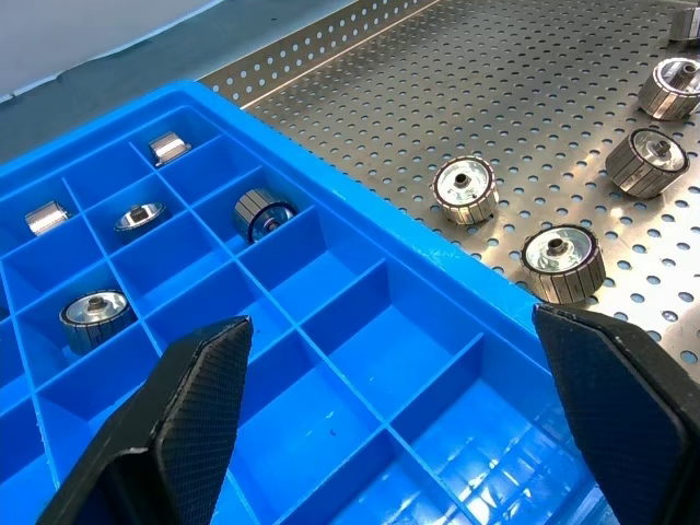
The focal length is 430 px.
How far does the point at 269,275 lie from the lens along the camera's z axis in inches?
9.65

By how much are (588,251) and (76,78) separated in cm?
62.7

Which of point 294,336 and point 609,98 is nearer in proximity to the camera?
point 294,336

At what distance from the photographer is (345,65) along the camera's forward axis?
462 millimetres

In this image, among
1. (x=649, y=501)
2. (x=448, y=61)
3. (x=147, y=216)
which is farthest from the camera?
(x=448, y=61)

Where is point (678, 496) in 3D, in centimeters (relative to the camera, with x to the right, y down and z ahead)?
(4.8, 3.2, 6.2)

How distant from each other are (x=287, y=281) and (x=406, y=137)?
178 mm

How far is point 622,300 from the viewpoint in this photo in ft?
0.758

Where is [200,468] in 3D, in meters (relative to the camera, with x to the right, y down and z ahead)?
(-0.024, 0.033, 0.071)

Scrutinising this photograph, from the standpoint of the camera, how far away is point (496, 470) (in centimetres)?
18.1

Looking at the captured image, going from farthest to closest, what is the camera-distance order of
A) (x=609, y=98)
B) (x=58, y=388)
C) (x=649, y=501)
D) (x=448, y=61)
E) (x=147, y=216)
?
(x=448, y=61) > (x=609, y=98) > (x=147, y=216) > (x=58, y=388) > (x=649, y=501)

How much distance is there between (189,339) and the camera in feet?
0.273

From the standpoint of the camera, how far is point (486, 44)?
1.412 feet

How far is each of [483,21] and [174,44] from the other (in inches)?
15.42

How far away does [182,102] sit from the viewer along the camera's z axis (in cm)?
33.4

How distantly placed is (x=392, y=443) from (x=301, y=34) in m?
0.420

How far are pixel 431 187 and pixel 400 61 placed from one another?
20.1 centimetres

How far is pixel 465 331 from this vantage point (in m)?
0.191

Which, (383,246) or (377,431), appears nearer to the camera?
(377,431)

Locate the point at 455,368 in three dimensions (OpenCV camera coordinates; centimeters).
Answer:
(4.4, 4.0, 17.8)

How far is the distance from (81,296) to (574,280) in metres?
0.266

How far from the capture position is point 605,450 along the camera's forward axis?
7.5 cm

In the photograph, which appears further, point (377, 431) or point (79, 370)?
point (79, 370)
